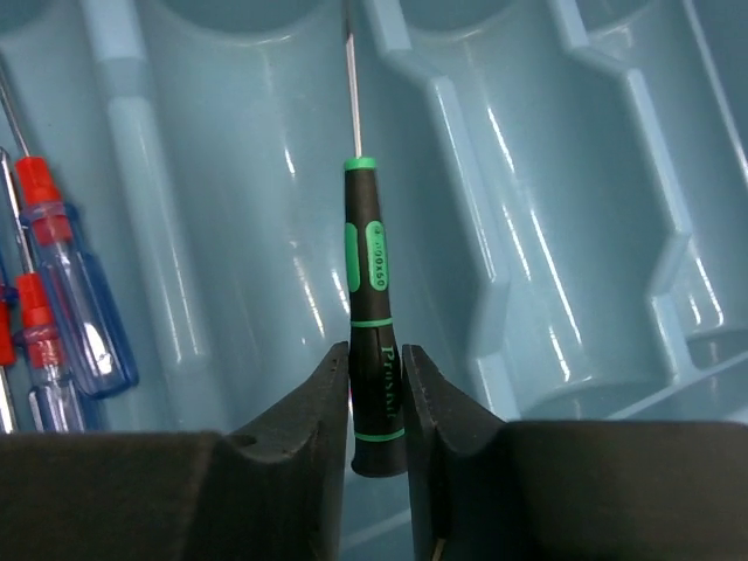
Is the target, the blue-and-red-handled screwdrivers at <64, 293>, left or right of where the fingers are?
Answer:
That's left.
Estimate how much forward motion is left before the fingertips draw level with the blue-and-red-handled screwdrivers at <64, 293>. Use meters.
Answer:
That'd be 0.035 meters.
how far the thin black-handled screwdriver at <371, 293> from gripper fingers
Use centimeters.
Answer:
approx 2.5 centimeters
